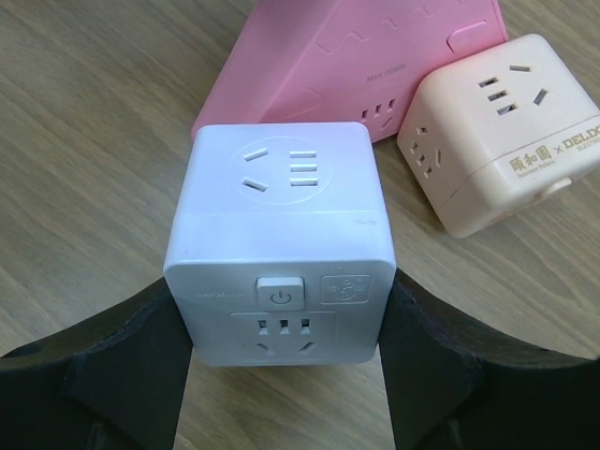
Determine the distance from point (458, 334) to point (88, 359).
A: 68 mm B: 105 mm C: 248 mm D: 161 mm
A
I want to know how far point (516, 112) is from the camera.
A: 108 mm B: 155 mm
B
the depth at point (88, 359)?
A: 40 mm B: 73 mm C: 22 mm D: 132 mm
B
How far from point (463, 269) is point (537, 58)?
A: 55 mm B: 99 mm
B
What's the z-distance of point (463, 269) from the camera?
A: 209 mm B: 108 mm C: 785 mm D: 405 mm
A
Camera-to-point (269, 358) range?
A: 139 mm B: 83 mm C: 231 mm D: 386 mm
A
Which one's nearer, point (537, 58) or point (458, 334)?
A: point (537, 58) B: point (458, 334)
B
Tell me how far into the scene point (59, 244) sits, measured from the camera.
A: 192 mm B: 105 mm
A
